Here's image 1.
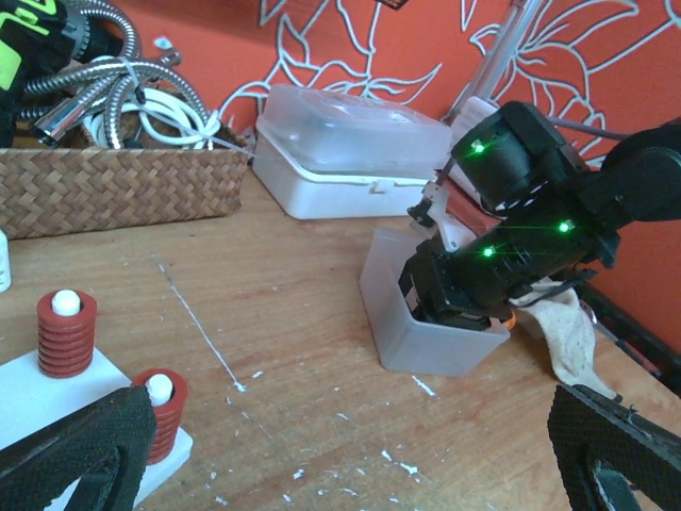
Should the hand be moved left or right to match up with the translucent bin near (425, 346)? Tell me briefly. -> Going by the photo, right.
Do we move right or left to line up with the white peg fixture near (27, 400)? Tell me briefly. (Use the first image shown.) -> Easy: left.
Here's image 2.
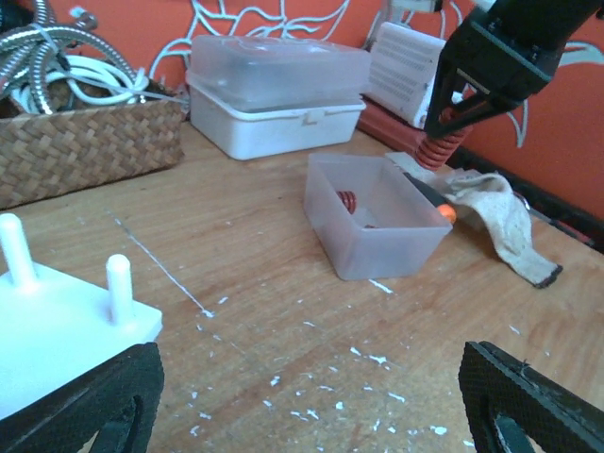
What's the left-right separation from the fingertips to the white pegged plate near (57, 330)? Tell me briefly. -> It comes to 170 mm left.
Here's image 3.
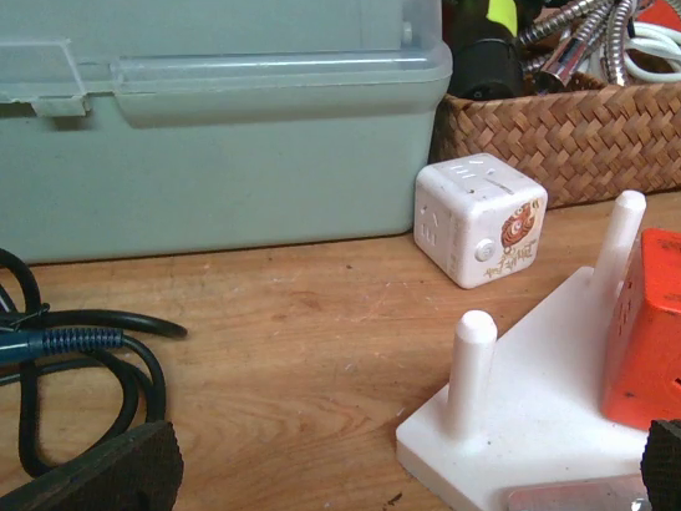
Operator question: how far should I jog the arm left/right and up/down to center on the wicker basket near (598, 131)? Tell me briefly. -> I'd say 124 mm right and 18 mm up.
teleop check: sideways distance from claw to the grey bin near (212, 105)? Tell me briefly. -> 99 mm left, approximately.
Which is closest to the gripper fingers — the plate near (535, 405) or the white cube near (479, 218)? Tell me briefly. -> That would be the plate.
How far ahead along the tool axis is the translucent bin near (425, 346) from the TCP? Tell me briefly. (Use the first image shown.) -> 231 mm in the pointing direction.
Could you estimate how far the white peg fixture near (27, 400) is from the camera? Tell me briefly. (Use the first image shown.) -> 243 mm, roughly.
